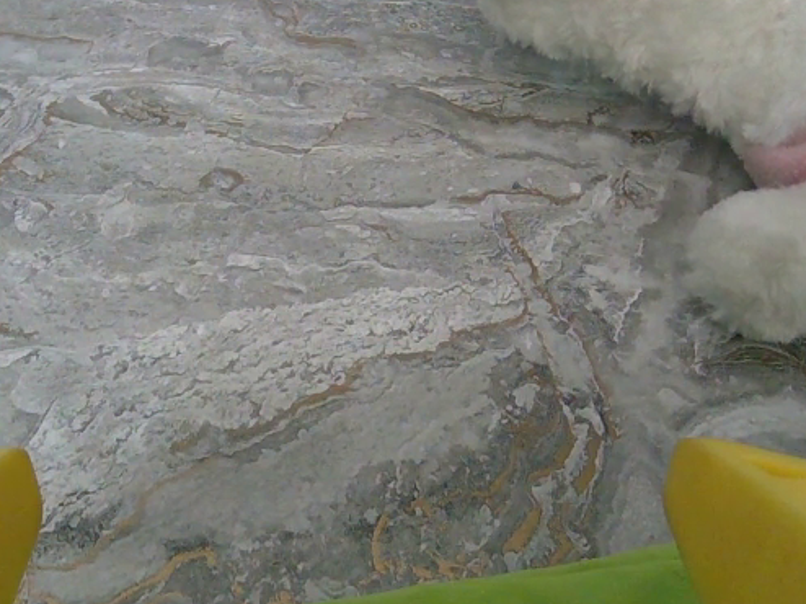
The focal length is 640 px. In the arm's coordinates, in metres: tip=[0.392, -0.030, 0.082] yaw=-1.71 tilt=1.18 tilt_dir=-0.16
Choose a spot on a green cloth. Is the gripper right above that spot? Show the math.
Green cloth: at (635, 588)
Spot straight below the gripper: (341, 588)
Error right in the image ≈ 0.058 m
Error up in the image ≈ -0.005 m
Image right, in the arm's axes = (cos(yaw), sin(yaw)) = (cos(-1.71), sin(-1.71)) = (-0.139, -0.990)
Image up, in the arm's axes = (-sin(yaw), cos(yaw)) = (0.990, -0.139)
Move = error right · image right + error up · image up = 0.058 · (-0.139, -0.990) + (-0.005) · (0.990, -0.139) = (-0.013, -0.057) m
New position = tip + move = (0.392, -0.030) + (-0.013, -0.057) = (0.379, -0.087) m
Length of the move = √((-0.013)² + (-0.057)²) = 0.058 m
Lined up (within 0.02 m)? 0.058 ≥ 0.02, so no
